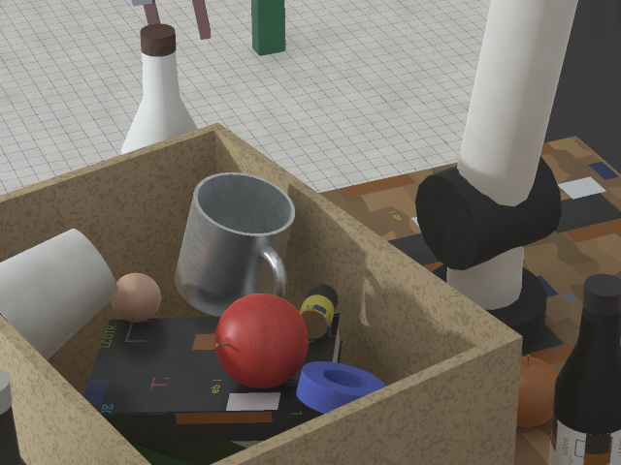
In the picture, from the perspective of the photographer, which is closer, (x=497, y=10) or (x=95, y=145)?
(x=497, y=10)

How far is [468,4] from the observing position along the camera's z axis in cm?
398.2

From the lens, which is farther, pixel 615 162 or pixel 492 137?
pixel 615 162

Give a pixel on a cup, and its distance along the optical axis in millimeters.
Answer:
(54, 290), 1314 millimeters

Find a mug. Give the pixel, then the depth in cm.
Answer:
[229,254], 139.4 cm

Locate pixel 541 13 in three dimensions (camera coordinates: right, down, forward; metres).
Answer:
(0.186, -0.177, 1.429)

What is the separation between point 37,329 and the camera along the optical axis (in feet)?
4.283

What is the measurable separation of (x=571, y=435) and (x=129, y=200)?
429mm

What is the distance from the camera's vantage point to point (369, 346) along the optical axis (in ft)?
4.705

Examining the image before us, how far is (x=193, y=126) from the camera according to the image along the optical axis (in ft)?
5.125

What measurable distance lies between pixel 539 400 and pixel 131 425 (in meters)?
0.372

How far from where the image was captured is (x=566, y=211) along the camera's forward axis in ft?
6.042

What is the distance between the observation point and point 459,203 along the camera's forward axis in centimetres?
155.9

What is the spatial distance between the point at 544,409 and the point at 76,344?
40.8 cm

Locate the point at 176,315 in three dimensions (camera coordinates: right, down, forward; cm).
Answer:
(-12.1, 7.5, 160.4)

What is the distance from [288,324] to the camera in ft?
4.255

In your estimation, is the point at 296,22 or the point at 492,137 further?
the point at 296,22

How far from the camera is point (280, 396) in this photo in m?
1.319

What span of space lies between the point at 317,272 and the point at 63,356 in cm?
24.7
